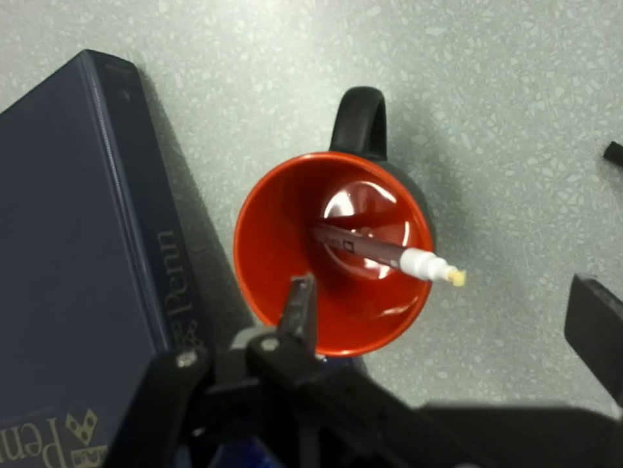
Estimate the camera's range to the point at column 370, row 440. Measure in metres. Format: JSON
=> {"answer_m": 0.079}
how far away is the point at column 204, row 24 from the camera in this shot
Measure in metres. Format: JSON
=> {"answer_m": 0.299}
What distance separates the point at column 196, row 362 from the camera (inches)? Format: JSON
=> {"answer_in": 4.3}
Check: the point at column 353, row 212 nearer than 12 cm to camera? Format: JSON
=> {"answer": false}
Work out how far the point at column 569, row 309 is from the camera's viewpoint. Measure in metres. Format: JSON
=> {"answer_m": 0.154}
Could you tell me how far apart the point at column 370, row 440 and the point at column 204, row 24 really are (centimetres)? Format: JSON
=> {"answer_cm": 28.4}
